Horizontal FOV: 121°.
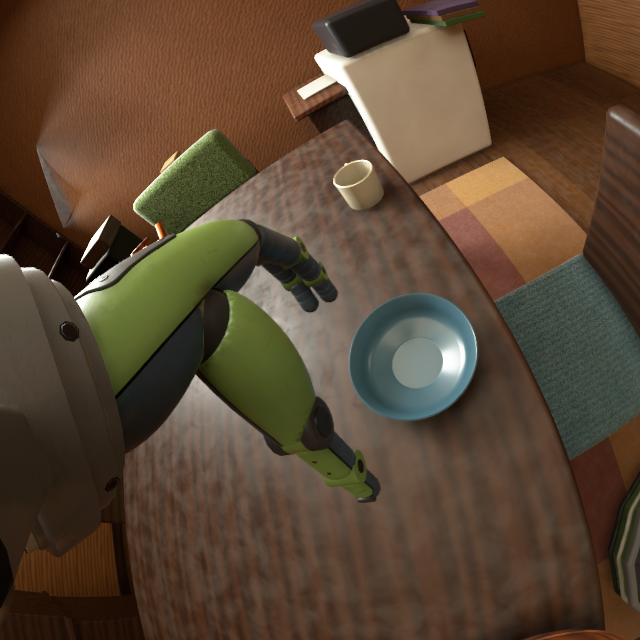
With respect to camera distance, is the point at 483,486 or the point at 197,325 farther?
the point at 483,486

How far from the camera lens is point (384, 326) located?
453 millimetres

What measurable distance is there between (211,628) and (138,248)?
3.038 ft

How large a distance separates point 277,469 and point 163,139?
7.268 ft

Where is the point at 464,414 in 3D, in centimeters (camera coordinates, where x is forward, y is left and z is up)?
(35.8, -19.2, -12.6)

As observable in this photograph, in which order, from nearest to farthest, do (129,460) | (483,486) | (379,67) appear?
1. (483,486)
2. (129,460)
3. (379,67)

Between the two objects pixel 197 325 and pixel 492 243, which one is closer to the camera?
pixel 197 325

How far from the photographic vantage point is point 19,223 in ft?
4.85

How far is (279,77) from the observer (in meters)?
1.53

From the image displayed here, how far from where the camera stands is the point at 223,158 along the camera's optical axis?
5.064 feet

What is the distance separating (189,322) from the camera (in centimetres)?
6.8

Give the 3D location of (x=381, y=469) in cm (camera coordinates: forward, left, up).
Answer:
(38.0, -8.6, -20.8)

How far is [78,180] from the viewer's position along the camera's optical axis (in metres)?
1.66

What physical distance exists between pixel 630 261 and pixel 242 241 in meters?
0.76

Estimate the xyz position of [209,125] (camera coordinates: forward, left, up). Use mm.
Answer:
(1703, 767, 1349)

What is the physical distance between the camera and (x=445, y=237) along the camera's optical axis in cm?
48.9

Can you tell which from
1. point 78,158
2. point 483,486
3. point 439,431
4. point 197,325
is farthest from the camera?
point 78,158

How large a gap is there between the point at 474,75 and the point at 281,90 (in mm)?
1226

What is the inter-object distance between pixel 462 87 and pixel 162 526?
212.1 cm

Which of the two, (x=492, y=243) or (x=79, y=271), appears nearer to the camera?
(x=492, y=243)

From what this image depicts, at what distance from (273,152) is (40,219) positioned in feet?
6.86

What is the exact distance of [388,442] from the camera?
0.39 metres

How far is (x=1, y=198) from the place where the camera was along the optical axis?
1347mm
